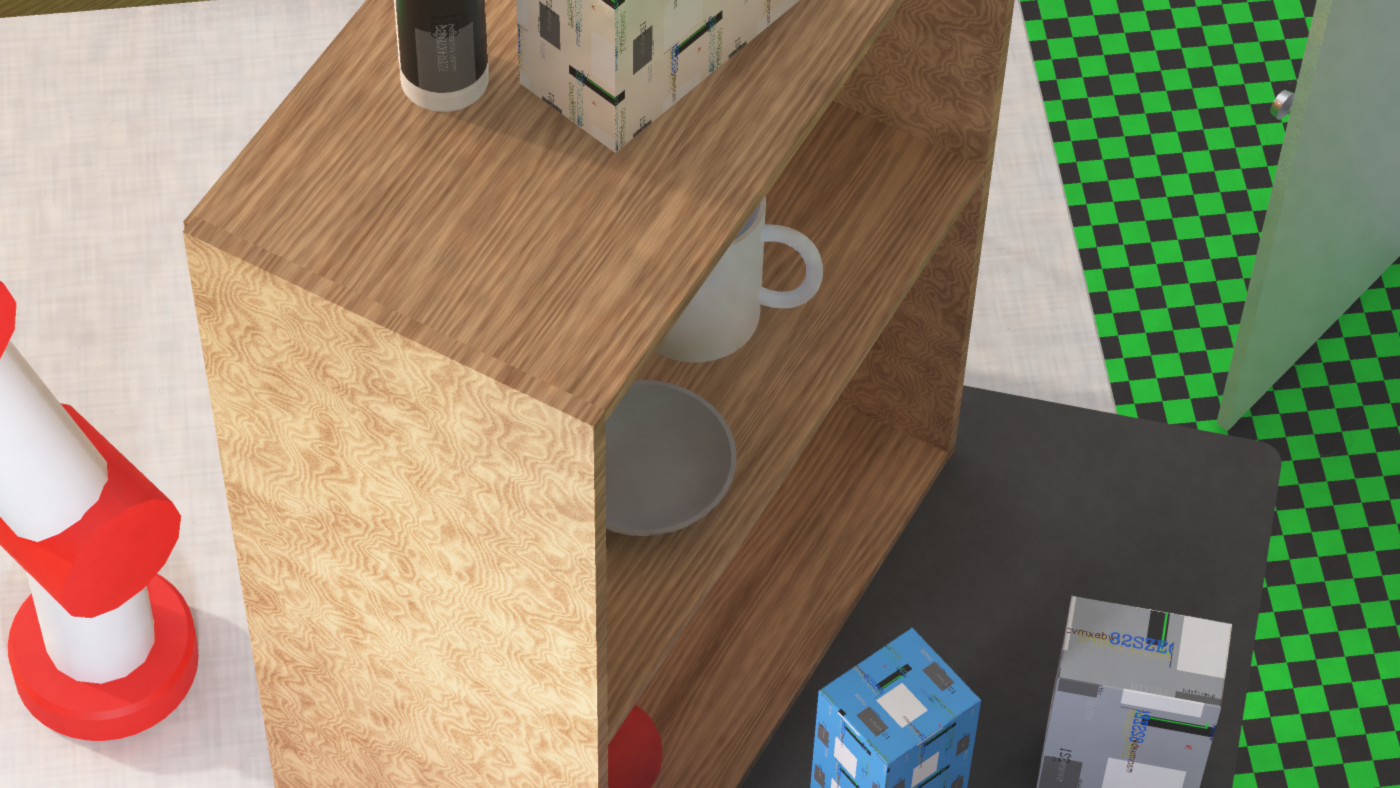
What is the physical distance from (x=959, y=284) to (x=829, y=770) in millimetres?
340

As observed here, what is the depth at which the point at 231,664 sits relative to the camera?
236.8cm

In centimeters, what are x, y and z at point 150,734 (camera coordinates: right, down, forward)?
(-36.2, 22.4, 233.7)

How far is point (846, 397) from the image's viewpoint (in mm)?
2476

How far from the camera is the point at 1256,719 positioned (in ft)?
10.968

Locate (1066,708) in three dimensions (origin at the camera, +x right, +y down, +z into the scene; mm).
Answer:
(228, 196, 2209)

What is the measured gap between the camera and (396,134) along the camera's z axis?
180.7 centimetres

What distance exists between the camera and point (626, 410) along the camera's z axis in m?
2.080

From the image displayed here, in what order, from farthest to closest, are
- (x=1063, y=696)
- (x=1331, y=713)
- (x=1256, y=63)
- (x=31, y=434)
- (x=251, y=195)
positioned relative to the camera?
(x=1256, y=63), (x=1331, y=713), (x=1063, y=696), (x=31, y=434), (x=251, y=195)

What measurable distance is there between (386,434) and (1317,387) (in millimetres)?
1918

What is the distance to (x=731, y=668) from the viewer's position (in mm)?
2359

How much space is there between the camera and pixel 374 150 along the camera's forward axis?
1.800m

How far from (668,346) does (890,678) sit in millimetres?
241

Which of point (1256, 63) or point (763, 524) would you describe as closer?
point (763, 524)

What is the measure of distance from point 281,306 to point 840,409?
2.545 ft

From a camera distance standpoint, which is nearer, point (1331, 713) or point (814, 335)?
point (814, 335)

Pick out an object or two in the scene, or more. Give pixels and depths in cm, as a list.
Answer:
- bowl [664,459]: 207.0 cm

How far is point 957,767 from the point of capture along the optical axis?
7.153ft
